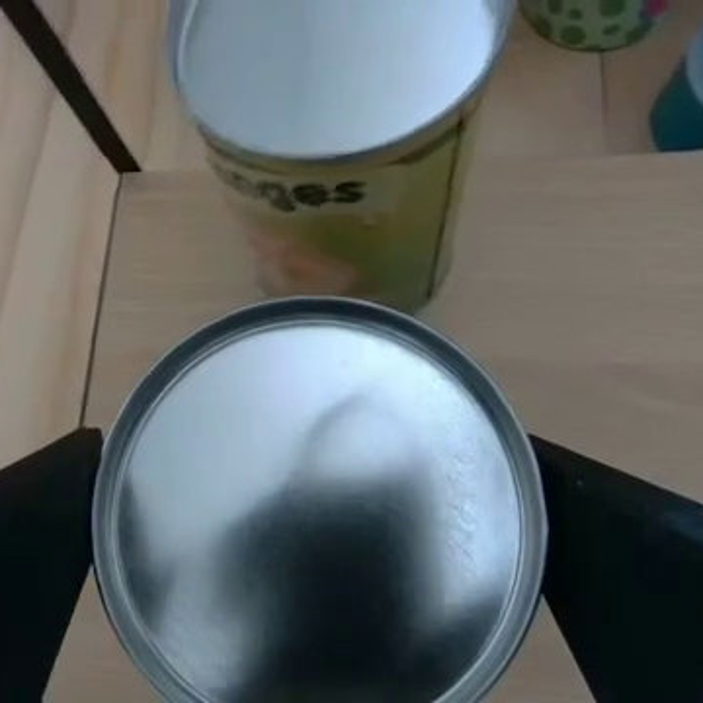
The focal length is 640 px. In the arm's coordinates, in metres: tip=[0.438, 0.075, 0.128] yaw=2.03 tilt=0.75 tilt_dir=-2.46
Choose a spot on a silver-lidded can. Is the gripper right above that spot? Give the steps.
Silver-lidded can: at (315, 496)
Spot straight below the gripper: (321, 467)
Offset right in the picture ≈ 0.000 m
Offset up in the picture ≈ -0.008 m
Picture right, in the arm's axes = (cos(yaw), sin(yaw)) = (cos(2.03), sin(2.03)) = (-0.443, 0.896)
Picture up, in the arm's axes = (-sin(yaw), cos(yaw)) = (-0.896, -0.443)
Move = offset right × picture right + offset up × picture up = 0.000 × (-0.443, 0.896) + (-0.008) × (-0.896, -0.443) = (0.007, 0.004) m
Target = tip + move = (0.438, 0.075) + (0.007, 0.004) = (0.445, 0.079) m
Distance to move = √(0.007² + 0.004²) = 0.008 m
Lined up (within 0.02 m)? 0.008 < 0.02, so yes
